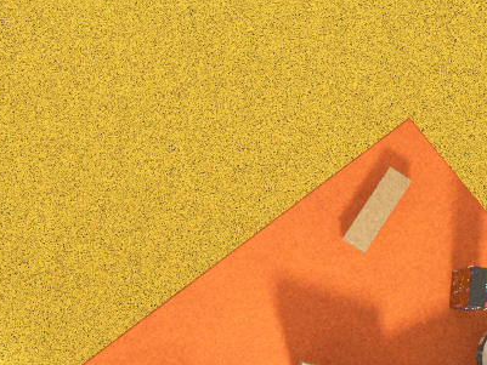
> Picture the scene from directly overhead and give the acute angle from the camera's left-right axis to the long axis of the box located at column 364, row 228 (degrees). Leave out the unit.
56
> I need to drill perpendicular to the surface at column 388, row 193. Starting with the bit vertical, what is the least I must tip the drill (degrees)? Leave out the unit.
0
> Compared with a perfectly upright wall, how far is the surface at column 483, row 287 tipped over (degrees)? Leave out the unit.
90
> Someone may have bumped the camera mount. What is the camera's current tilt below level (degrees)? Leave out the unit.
80
